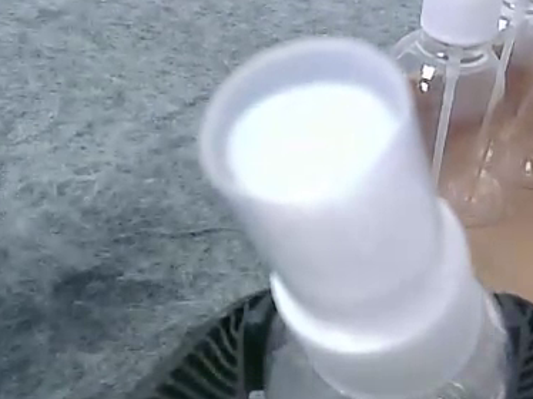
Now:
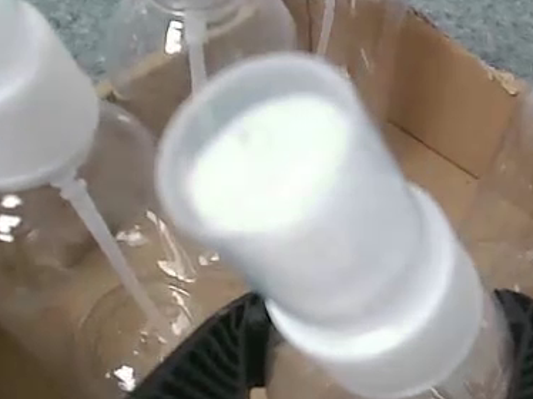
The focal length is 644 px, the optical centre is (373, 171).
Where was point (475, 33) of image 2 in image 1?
out of view
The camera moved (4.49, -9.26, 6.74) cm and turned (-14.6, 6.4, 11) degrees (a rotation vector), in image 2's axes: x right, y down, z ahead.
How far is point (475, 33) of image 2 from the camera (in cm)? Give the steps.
In image 1: out of view, so can't triangulate
Depth by eye ≈ 33.8 cm
